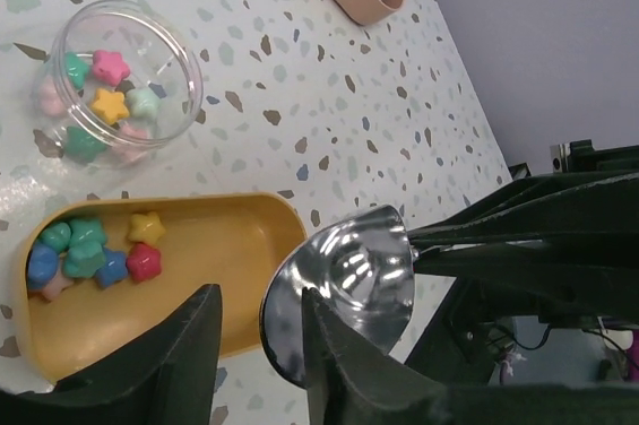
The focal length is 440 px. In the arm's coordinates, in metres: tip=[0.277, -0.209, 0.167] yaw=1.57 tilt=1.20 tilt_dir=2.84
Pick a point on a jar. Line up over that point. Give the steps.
Jar: pixel (117, 89)
Spot straight below the gripper: (260, 293)
Error right in the picture: about -0.012 m
Error up in the picture: about 0.145 m
Picture right, in the arm's axes = (cos(yaw), sin(yaw)) = (cos(1.57), sin(1.57)) = (0.001, 1.000)
Picture up, in the arm's axes = (-sin(yaw), cos(yaw)) = (-1.000, 0.001)
Move = error right * picture right + error up * picture up = -0.012 * (0.001, 1.000) + 0.145 * (-1.000, 0.001) = (-0.145, -0.012) m
New position = tip + move = (0.277, -0.209) + (-0.145, -0.012) = (0.132, -0.221) m
Length of the move = sqrt((-0.145)^2 + (-0.012)^2) = 0.145 m
Lined up before the move (within 0.02 m)? 0.145 >= 0.02, so no
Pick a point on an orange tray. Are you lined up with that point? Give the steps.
Orange tray: pixel (230, 240)
Spot straight below the gripper: (260, 293)
Error right in the picture: about 0.084 m, after correcting for the viewing angle (in raw pixels, the point is left of the landing spot)
Error up in the picture: about 0.057 m
Picture right, in the arm's axes = (cos(yaw), sin(yaw)) = (cos(1.57), sin(1.57)) = (0.001, 1.000)
Picture up, in the arm's axes = (-sin(yaw), cos(yaw)) = (-1.000, 0.001)
Move = error right * picture right + error up * picture up = 0.084 * (0.001, 1.000) + 0.057 * (-1.000, 0.001) = (-0.057, 0.084) m
New position = tip + move = (0.277, -0.209) + (-0.057, 0.084) = (0.220, -0.125) m
Length of the move = sqrt((-0.057)^2 + 0.084^2) = 0.102 m
Lined up (within 0.02 m)? 0.102 >= 0.02, so no
